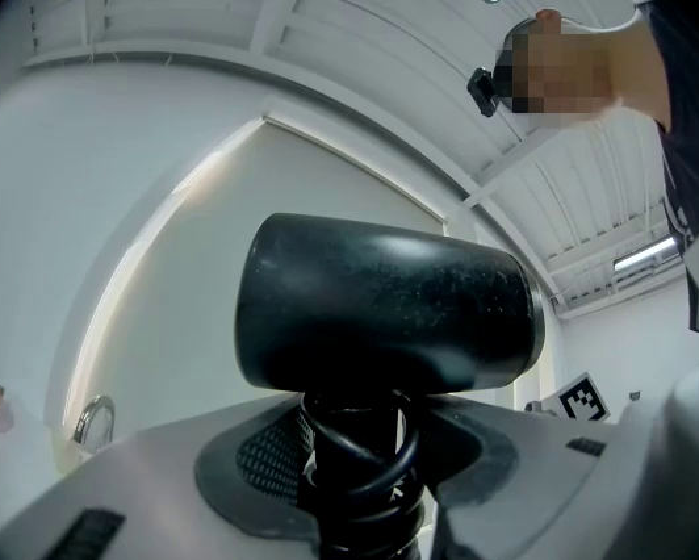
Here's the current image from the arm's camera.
Say the depth of the point at <231, 126>.

32.8 in

What's the range from the camera to the point at <256, 284>?

2.9 in

Report the depth value at the point at <275, 132>.

44.3 in

what is distance between the point at <350, 151> and the point at <472, 237>

46.6 in

Less than 100 in from the camera: is that where the point at <448, 176> is?

yep

Find the distance between the point at <472, 237> and the camera.

58.8 in

which is nearer, the point at <350, 151> or the point at <302, 163>

the point at <302, 163>

Find the distance between the point at <275, 132> and the point at <302, 163>.

13.4 in

